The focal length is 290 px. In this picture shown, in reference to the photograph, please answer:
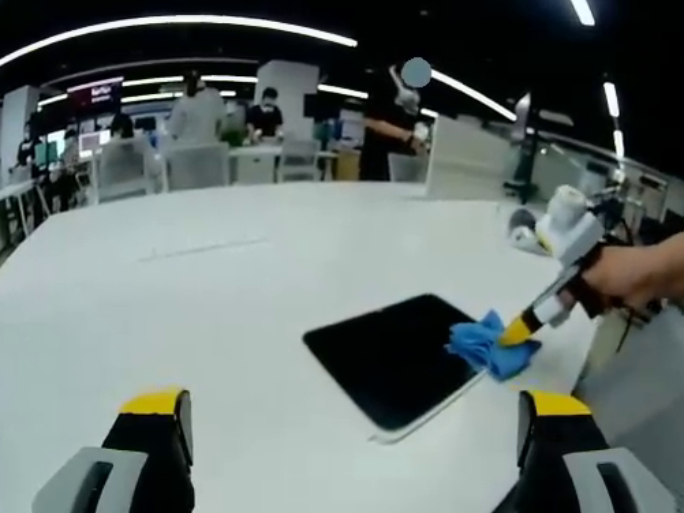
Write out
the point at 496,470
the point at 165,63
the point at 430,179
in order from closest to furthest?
the point at 496,470 → the point at 430,179 → the point at 165,63

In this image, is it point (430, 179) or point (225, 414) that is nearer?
point (225, 414)

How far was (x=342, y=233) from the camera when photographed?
0.674m

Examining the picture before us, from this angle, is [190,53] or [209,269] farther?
[190,53]

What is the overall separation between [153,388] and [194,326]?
10.6cm

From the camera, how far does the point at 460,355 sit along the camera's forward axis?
309mm

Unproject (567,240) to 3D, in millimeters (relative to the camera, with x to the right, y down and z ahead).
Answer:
(237, -19, 238)

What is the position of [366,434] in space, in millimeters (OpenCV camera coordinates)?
(20, 151, 213)

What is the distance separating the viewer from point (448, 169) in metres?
1.173

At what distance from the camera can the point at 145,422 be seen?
0.069m

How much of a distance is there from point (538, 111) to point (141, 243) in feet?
18.840

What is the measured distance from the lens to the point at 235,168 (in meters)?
2.774

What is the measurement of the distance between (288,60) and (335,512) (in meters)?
6.034

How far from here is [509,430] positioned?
209mm

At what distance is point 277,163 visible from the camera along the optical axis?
3118mm

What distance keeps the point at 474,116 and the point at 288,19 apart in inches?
149.43

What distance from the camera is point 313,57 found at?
4736 millimetres

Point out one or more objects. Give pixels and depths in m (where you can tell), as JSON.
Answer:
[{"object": "white table", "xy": [168, 313], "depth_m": 0.330}, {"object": "dark rectangular mirror", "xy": [392, 356]}, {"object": "blue cleaning cloth", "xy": [485, 344], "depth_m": 0.306}]
